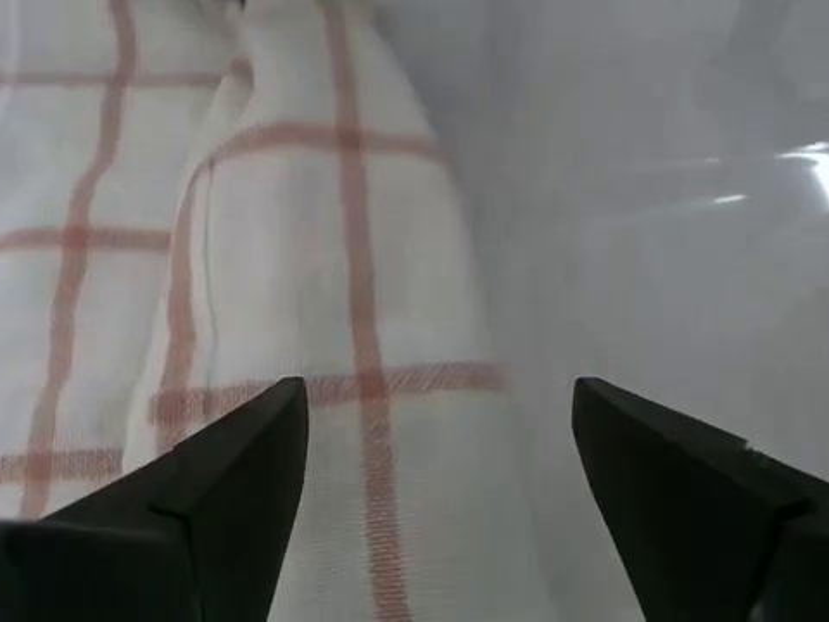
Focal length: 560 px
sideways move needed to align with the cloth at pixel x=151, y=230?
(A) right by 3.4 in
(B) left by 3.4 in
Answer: (B)
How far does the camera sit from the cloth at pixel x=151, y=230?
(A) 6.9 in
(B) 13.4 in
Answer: (A)
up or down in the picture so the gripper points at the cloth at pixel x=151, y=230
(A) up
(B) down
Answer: (A)
